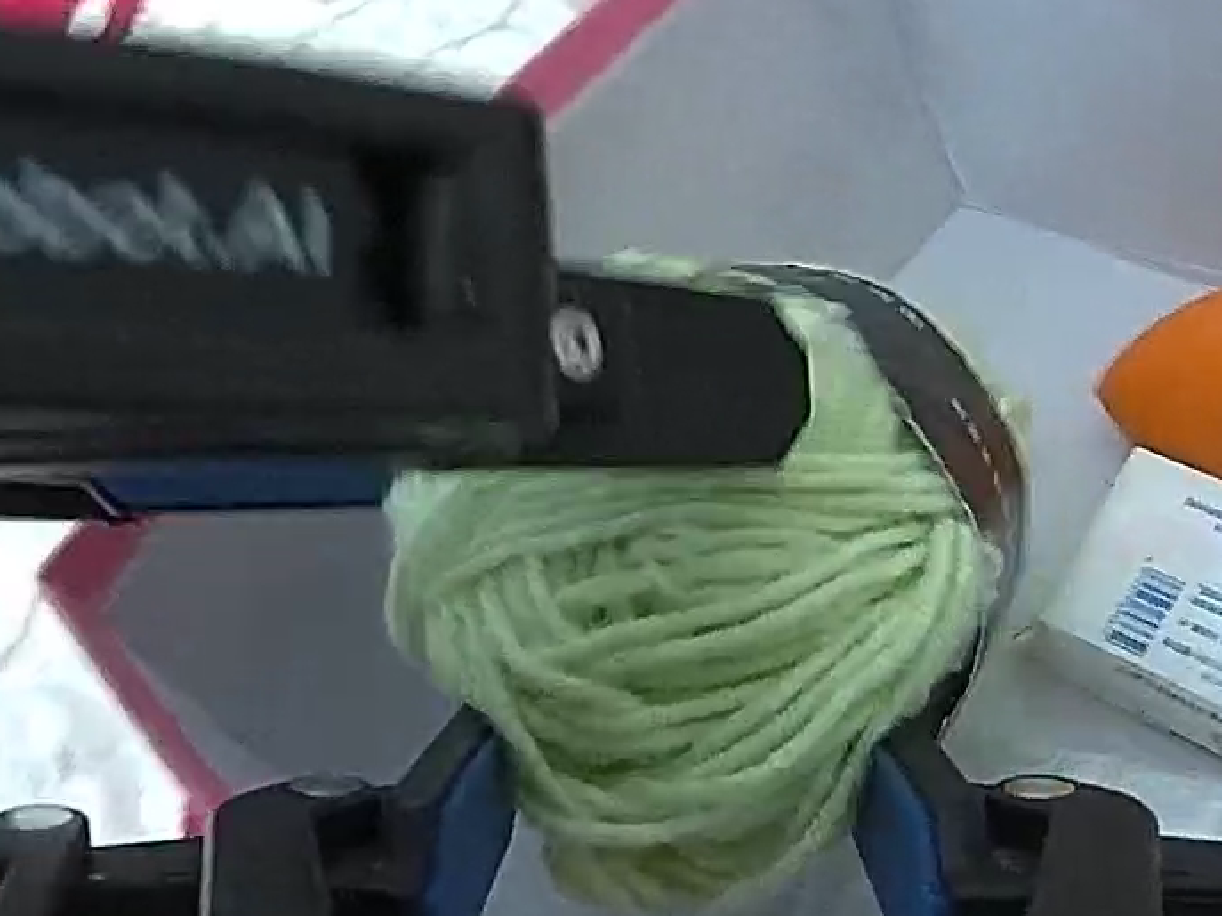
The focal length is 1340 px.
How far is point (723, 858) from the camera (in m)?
0.117
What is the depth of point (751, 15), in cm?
23.5
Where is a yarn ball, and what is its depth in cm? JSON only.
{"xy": [692, 660], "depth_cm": 11.5}
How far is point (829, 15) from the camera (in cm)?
24.7
